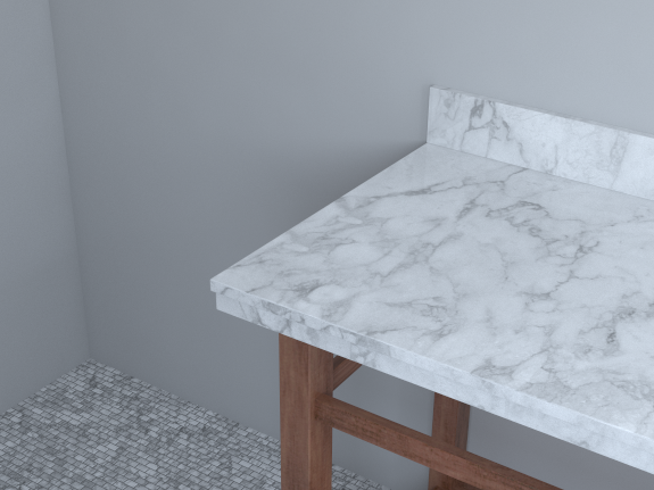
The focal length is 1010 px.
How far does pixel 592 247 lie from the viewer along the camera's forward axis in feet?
4.95

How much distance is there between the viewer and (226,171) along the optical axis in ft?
7.29

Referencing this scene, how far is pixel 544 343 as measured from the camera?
1.28 m

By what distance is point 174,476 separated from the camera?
2365 millimetres

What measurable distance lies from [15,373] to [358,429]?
4.60ft

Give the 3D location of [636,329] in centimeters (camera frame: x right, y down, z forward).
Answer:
(41, 11, 131)

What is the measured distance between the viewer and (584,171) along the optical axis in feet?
5.60

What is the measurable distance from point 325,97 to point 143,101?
502mm

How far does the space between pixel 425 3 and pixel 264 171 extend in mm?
559

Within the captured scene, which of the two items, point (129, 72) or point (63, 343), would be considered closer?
point (129, 72)

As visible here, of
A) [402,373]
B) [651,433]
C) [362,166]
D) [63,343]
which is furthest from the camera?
[63,343]

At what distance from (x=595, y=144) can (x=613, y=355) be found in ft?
1.74

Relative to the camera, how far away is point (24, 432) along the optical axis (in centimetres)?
251

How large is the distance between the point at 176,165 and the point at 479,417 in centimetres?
87

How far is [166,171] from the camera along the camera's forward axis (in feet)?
7.65

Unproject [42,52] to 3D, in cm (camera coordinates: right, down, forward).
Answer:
(-65, -44, 236)

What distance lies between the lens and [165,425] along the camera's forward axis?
2.53m

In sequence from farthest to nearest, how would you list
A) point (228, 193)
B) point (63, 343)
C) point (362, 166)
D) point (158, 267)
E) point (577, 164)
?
point (63, 343), point (158, 267), point (228, 193), point (362, 166), point (577, 164)

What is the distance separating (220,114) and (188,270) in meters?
0.43

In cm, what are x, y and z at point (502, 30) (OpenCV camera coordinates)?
(30, -37, 171)

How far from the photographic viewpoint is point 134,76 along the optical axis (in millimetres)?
2271

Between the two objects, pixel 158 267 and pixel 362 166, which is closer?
pixel 362 166

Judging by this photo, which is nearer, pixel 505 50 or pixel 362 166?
pixel 505 50
